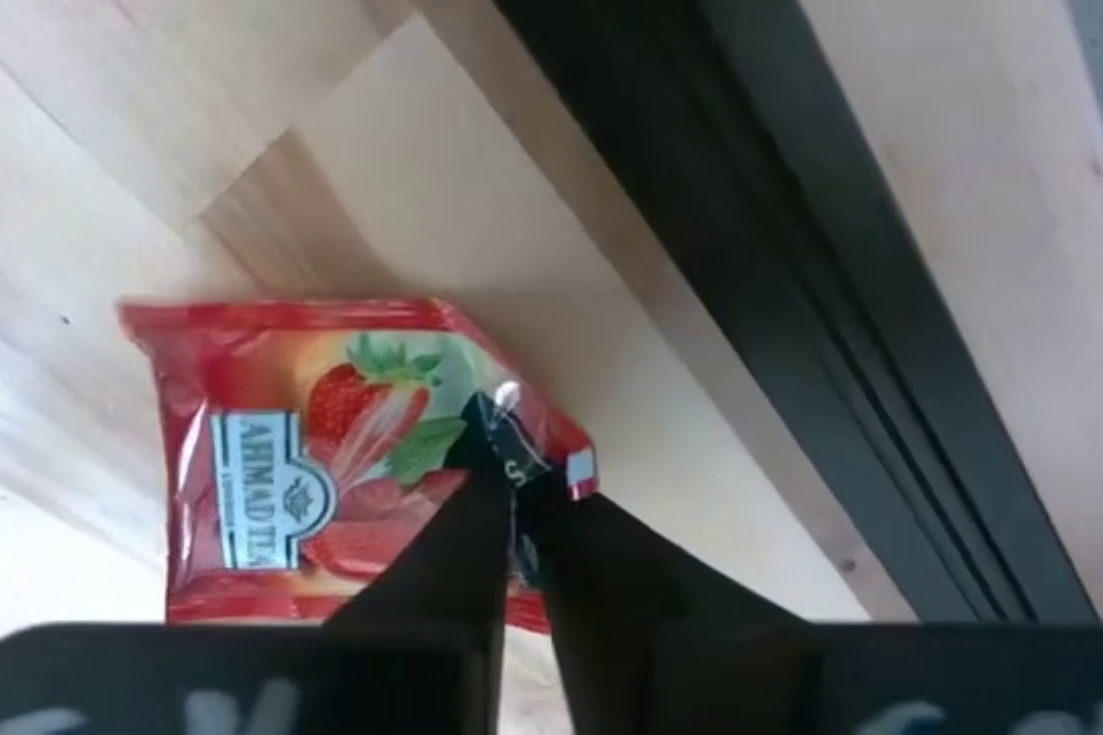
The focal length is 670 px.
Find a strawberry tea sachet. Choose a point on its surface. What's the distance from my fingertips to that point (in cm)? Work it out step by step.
Where the fingertips would meet: pixel (520, 485), depth ≈ 10.9 cm
Strawberry tea sachet: pixel (333, 399), depth ≈ 9.8 cm
Ahead = object depth - fingertip depth = 9.8 - 10.9 = -1.1 cm
Right of the fingertips ≈ -2.9 cm
Down from the fingertips ≈ -1.4 cm
Distance = √(ahead² + right² + down²) = √((-1.1)² + (-2.9)² + (-1.4)²) = 3.4 cm
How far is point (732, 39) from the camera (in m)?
0.070
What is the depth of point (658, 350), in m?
0.092
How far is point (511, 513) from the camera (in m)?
0.097
